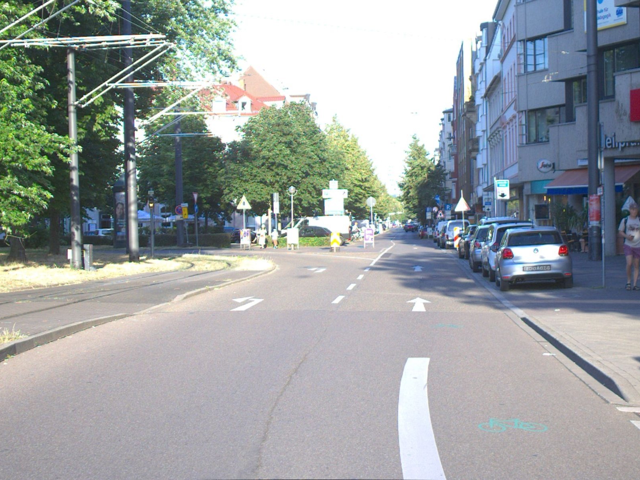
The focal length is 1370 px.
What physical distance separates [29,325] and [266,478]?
41.7ft

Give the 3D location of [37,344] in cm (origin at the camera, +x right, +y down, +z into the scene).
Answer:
(-345, 126, 1670)

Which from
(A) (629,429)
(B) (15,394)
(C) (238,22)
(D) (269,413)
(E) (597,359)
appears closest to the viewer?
(A) (629,429)

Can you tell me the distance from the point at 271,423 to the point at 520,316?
13264 mm

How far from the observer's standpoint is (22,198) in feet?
124

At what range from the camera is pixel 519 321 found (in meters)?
22.3

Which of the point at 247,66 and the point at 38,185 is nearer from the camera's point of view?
the point at 38,185

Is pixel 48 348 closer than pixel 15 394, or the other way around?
pixel 15 394

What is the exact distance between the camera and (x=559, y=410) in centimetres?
1142

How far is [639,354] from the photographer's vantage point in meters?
15.6

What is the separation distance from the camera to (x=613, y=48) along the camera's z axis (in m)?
49.0

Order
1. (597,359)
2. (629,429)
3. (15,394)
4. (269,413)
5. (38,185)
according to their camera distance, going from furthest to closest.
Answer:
(38,185)
(597,359)
(15,394)
(269,413)
(629,429)

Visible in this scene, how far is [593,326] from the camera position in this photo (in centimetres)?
1980

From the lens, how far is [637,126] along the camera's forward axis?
3913 cm

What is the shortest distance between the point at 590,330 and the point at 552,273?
1194 cm

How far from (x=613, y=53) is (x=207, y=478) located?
143 ft

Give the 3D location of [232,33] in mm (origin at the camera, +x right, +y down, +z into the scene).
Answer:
(-4727, -11101, 74094)

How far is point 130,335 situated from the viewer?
1946 cm

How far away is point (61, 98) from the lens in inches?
1772

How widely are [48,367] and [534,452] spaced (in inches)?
284

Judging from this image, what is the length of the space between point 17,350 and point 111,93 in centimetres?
3116

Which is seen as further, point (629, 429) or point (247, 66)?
point (247, 66)

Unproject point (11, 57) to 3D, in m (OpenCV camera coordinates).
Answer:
(-8.16, -4.78, 36.10)
